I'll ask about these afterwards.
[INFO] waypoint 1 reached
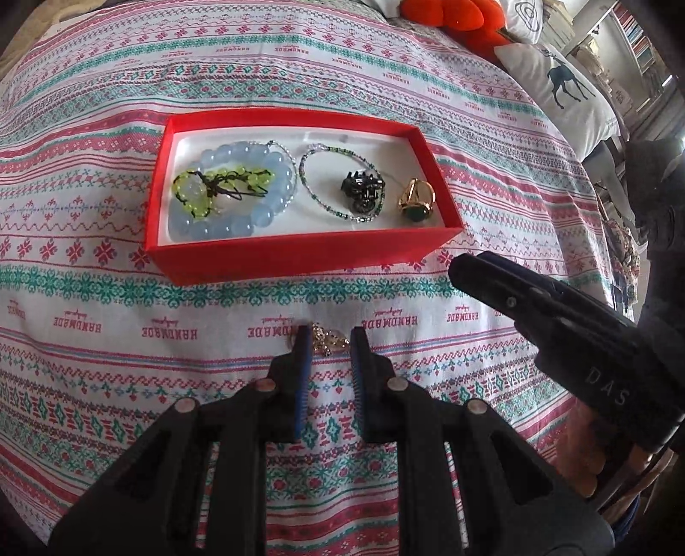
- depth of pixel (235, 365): 13.4 cm
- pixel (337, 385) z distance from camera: 14.9 cm
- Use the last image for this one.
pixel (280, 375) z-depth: 8.5 cm
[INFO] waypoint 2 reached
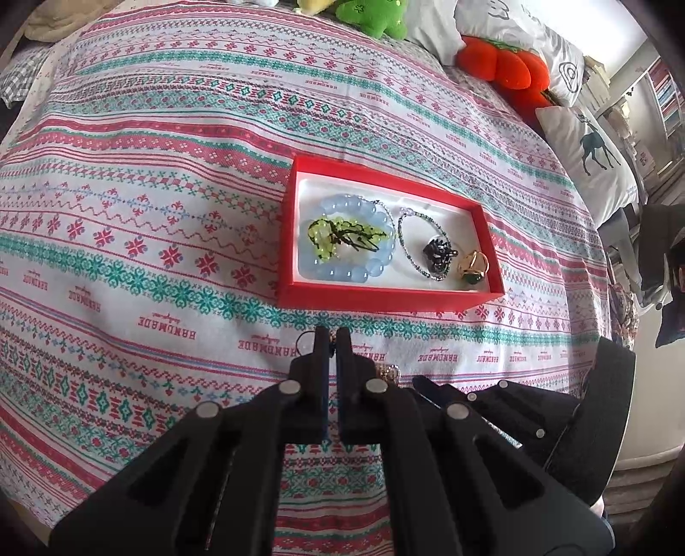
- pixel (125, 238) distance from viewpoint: 14.0 cm
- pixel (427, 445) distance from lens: 5.2 cm
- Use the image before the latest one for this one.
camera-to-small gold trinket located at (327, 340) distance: 15.5 cm
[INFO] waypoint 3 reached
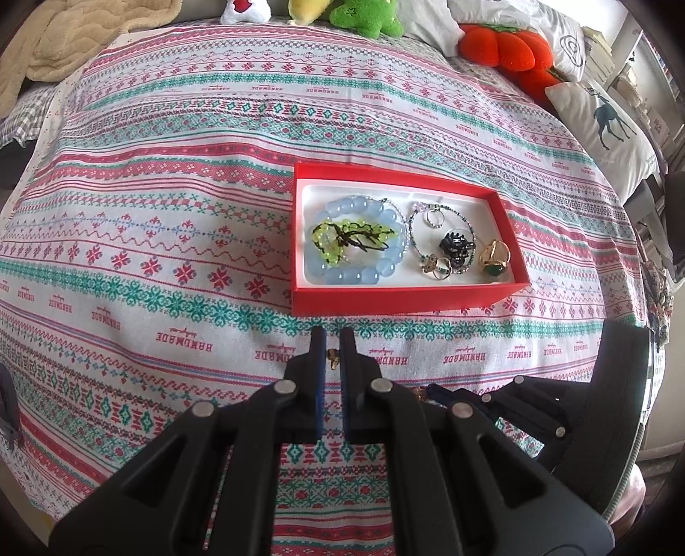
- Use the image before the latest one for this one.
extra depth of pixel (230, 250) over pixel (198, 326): 2.3 cm
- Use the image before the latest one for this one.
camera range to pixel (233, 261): 17.4 cm
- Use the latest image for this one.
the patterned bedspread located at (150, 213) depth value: 16.8 cm
